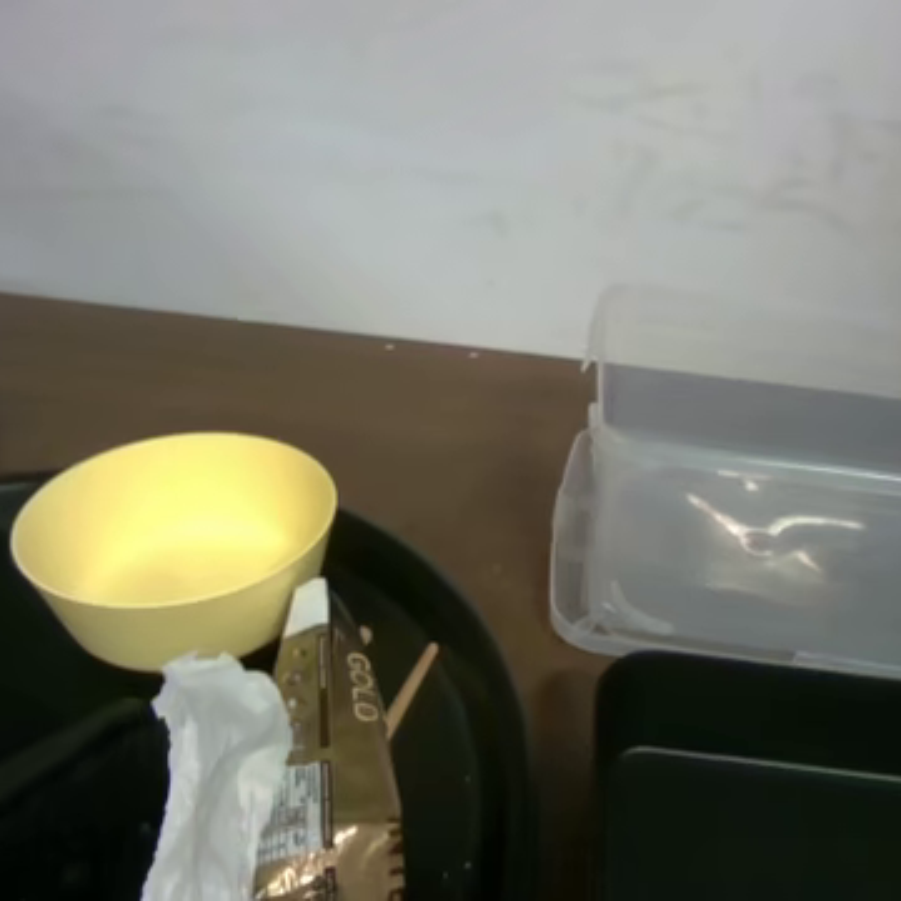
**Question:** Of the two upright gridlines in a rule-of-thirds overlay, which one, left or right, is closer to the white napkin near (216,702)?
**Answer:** Left.

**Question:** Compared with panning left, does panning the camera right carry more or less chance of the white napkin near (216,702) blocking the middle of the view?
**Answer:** Less.

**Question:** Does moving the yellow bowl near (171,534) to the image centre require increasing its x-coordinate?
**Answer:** Yes.

